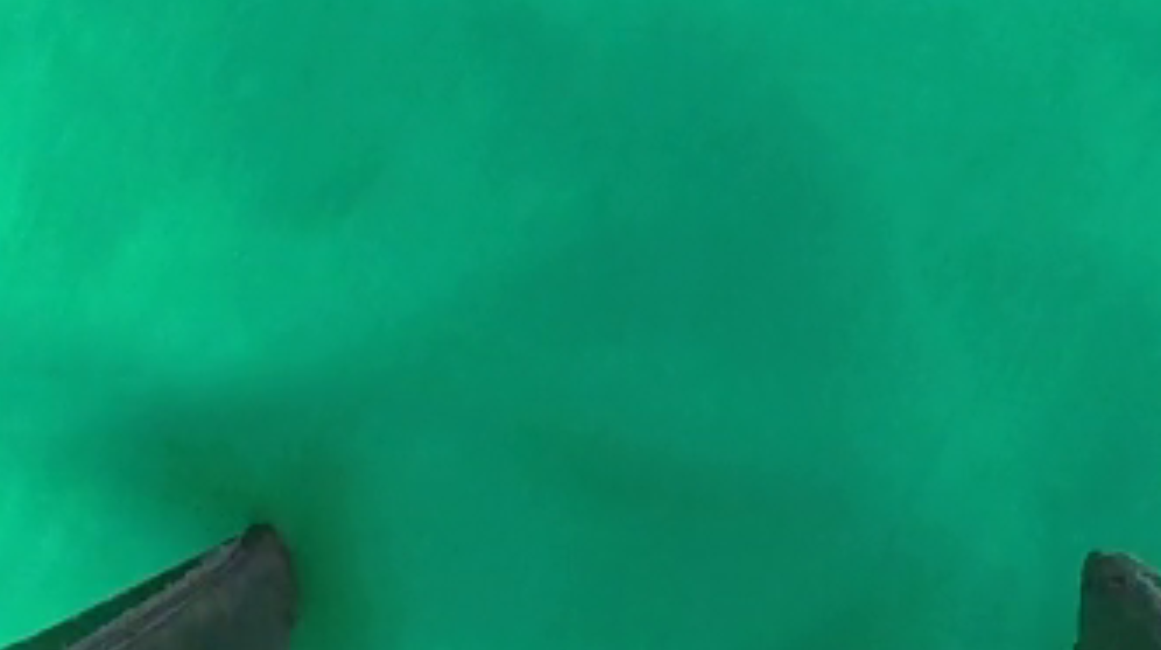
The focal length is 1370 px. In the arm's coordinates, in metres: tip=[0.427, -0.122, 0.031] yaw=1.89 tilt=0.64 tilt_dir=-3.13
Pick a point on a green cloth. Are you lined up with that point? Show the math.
Green cloth: pixel (711, 117)
Going straight down, the gripper lands at: (657, 529)
Offset right in the image ≈ 0.007 m
Offset up in the image ≈ 0.048 m
Image right, in the arm's axes = (cos(yaw), sin(yaw)) = (cos(1.89), sin(1.89)) = (-0.314, 0.949)
Image up, in the arm's axes = (-sin(yaw), cos(yaw)) = (-0.949, -0.314)
Move = offset right × image right + offset up × image up = 0.007 × (-0.314, 0.949) + 0.048 × (-0.949, -0.314) = (-0.048, -0.008) m
New position = tip + move = (0.427, -0.122) + (-0.048, -0.008) = (0.379, -0.130) m
Distance to move = √((-0.048)² + (-0.008)²) = 0.049 m
Lined up (within 0.02 m)? 0.049 ≥ 0.02, so no
